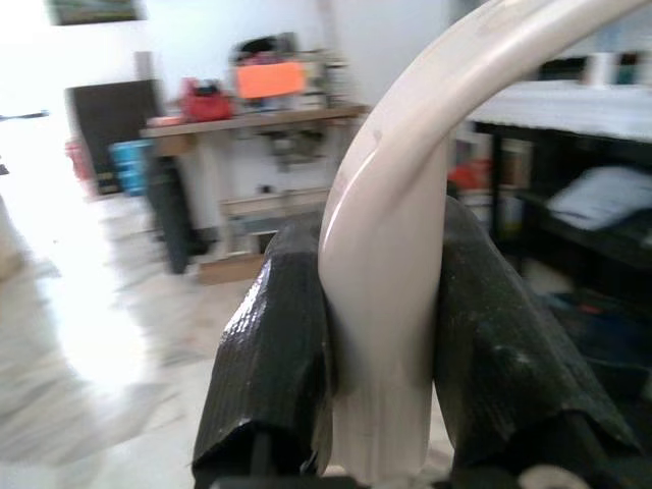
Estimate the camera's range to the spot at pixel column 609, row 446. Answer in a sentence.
From the viewpoint of this photo, the spot at pixel column 609, row 446 is 7.9 cm away.
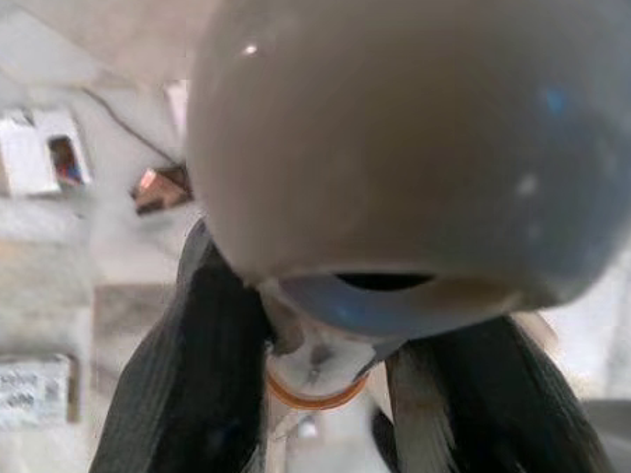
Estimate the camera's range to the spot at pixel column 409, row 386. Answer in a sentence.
From the viewpoint of this photo, the spot at pixel column 409, row 386 is 7.5 cm away.
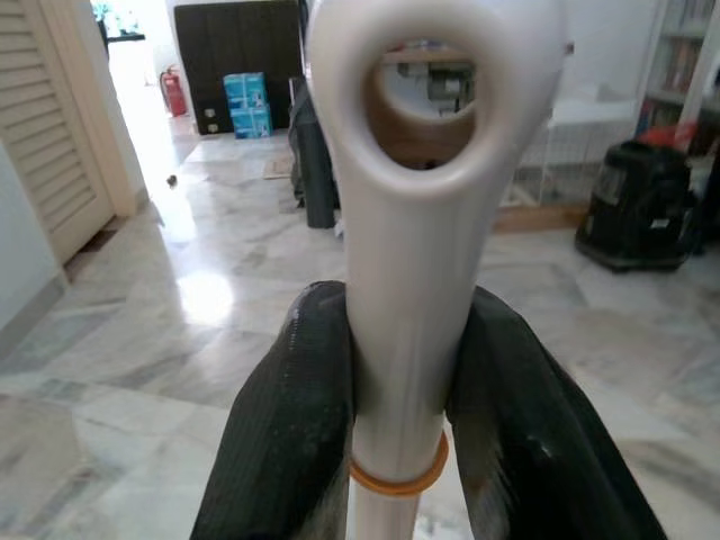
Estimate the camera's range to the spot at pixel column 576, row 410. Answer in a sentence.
From the viewpoint of this photo, the spot at pixel column 576, row 410 is 6.3 cm away.
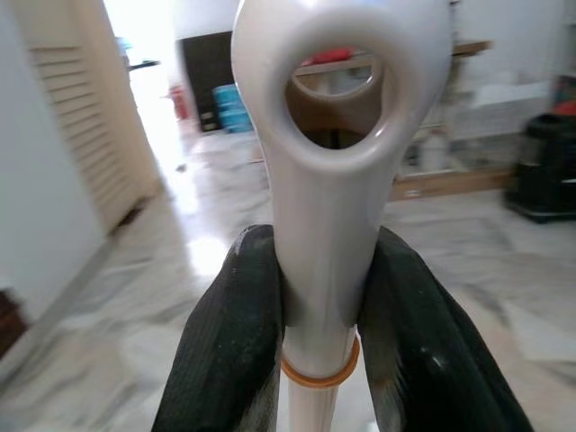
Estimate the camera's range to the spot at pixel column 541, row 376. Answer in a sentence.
From the viewpoint of this photo, the spot at pixel column 541, row 376 is 87.5 cm away.
